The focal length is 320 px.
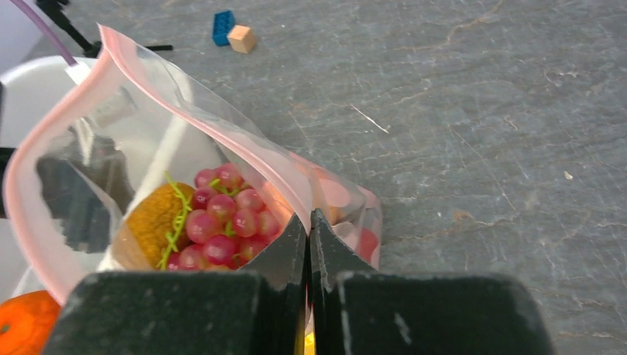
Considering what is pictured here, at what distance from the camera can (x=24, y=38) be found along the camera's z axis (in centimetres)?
69.8

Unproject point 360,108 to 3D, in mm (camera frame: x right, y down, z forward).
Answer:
(66, -96, 436)

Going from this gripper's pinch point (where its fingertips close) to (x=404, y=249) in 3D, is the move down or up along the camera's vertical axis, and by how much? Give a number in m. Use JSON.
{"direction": "down", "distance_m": 0.059}

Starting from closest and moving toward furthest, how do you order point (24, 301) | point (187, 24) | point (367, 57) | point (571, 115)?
point (24, 301) < point (571, 115) < point (367, 57) < point (187, 24)

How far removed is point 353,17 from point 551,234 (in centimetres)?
41.8

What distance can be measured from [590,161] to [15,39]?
3.480 feet

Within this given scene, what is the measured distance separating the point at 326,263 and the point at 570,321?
32.2 cm

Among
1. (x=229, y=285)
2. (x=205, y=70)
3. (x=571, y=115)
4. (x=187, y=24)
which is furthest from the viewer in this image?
(x=187, y=24)

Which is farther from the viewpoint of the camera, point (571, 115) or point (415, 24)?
point (415, 24)

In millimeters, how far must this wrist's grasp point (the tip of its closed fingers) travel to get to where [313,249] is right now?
52

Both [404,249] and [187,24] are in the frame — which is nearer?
[404,249]

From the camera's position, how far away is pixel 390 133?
408 mm

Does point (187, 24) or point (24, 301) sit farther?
point (187, 24)

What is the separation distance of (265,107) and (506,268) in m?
0.359

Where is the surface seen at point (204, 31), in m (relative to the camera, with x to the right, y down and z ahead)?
(-0.197, -0.269, 0.582)

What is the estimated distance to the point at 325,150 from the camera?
41.5cm

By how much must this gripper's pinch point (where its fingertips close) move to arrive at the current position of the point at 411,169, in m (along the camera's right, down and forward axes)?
(0.120, -0.027, 0.230)

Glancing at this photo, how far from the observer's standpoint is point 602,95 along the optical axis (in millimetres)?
378

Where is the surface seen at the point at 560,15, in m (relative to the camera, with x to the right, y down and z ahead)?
(0.350, -0.230, 0.445)

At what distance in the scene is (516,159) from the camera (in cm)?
36.2

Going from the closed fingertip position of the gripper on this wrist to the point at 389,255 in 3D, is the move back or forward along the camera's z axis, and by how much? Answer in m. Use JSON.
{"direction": "forward", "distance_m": 0.190}

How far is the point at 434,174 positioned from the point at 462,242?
0.275 feet

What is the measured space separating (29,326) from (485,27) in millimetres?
668

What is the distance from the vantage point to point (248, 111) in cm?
47.2

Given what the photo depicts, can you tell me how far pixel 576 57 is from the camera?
0.409 m

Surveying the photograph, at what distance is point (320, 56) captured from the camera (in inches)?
19.53

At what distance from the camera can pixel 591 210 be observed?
0.323 m
